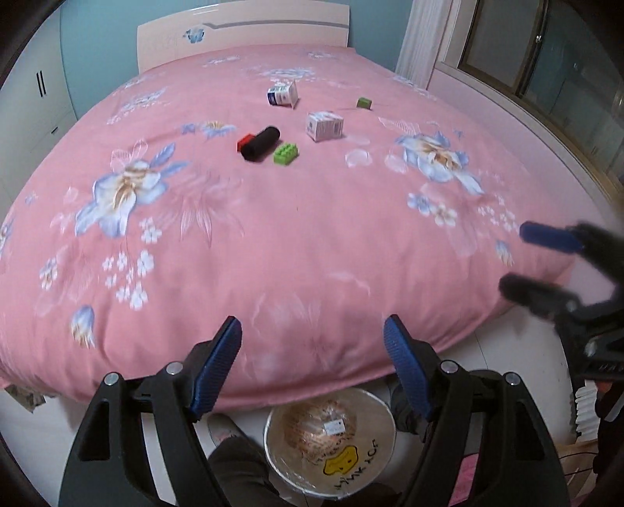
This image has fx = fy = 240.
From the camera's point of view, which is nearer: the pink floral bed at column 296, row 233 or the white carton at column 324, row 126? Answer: The pink floral bed.
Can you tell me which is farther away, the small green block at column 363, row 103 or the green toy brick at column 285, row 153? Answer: The small green block.
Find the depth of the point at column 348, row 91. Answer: Around 0.617 metres.
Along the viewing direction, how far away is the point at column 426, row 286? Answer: Around 0.260 metres.
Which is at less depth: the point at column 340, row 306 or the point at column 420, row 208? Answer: The point at column 340, row 306.
